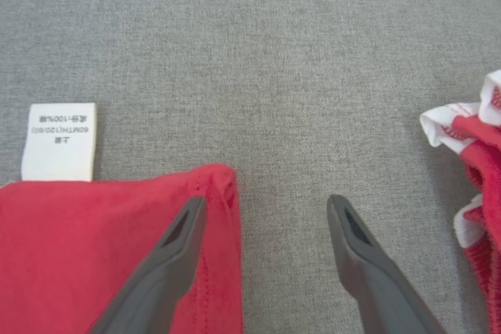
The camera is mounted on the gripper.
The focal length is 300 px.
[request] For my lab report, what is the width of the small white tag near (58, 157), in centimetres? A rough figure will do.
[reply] 3 cm
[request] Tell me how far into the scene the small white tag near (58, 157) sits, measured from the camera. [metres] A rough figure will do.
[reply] 0.12 m
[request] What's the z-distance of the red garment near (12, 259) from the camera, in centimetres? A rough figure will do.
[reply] 11 cm
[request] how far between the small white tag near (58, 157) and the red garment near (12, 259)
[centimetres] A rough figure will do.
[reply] 4 cm
